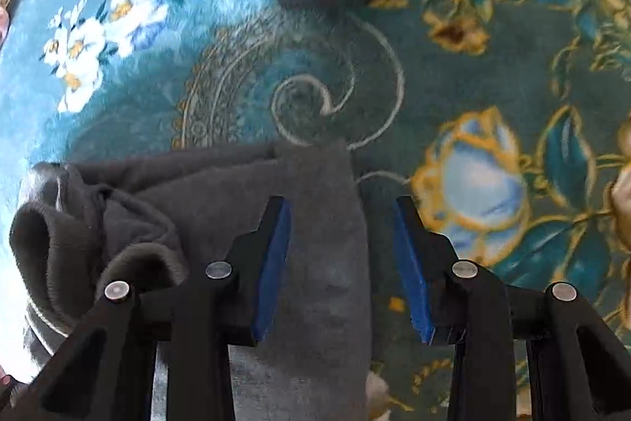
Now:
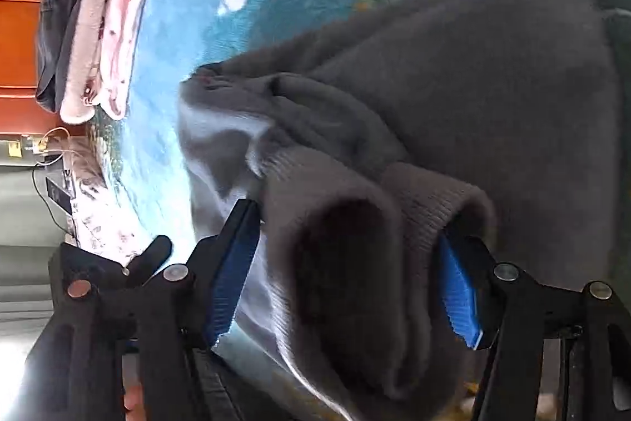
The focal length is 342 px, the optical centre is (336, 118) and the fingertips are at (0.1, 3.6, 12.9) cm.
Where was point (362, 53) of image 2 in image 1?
[173, 190]
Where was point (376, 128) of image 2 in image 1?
[172, 253]
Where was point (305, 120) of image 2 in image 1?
[121, 235]
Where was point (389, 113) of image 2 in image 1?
[185, 242]
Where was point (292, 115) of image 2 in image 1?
[113, 227]
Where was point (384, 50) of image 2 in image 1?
[191, 192]
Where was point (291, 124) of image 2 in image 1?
[110, 236]
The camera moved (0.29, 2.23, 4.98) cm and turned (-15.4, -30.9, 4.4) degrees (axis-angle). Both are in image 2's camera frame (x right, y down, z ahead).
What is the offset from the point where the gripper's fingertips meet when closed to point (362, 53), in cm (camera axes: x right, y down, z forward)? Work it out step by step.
In image 1: (173, 190)
Lens distortion: too large to triangulate
Estimated depth: about 16.0 cm
Right of the camera = (x - centre x) * depth / focal length = (362 - 336) * 16.0 / 342 = 1.2 cm
Down from the camera = (y - centre y) * depth / focal length = (53 - 118) * 16.0 / 342 = -3.0 cm
Offset = (right, down, depth) - fingertips = (1.2, -3.0, 16.0) - (0.1, 3.6, 12.9) = (1.1, -6.6, 3.1) cm
Would closing now pinch that exact spot? no
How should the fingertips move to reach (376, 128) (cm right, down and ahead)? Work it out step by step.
In image 1: (172, 253)
Lens distortion: too large to triangulate
Estimated depth: about 14.2 cm
Right of the camera = (x - centre x) * depth / focal length = (376 - 336) * 14.2 / 342 = 1.7 cm
Down from the camera = (y - centre y) * depth / focal length = (128 - 118) * 14.2 / 342 = 0.4 cm
Offset = (right, down, depth) - fingertips = (1.7, 0.4, 14.2) - (0.1, 3.6, 12.9) = (1.6, -3.2, 1.3) cm
Would closing now pinch that exact spot? no
